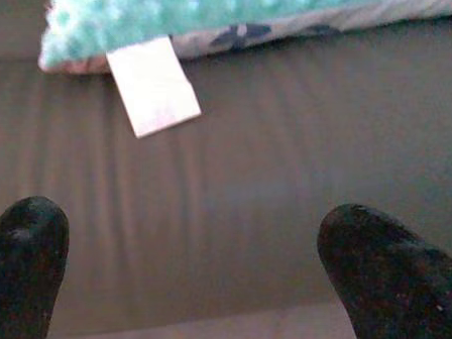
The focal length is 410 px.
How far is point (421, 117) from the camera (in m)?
0.28
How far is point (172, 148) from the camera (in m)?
0.28
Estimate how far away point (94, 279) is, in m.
0.28
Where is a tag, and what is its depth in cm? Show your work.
Position in the image: (153, 98)
Endpoints: (138, 43), (169, 126)
Size in pixels = √((169 - 138)² + (126 - 43)²) = 89 px
Actual size ≈ 6.4 cm
Distance from the camera = focal length · actual size / size in pixels = 410 · 6.4 / 89 = 29.5 cm
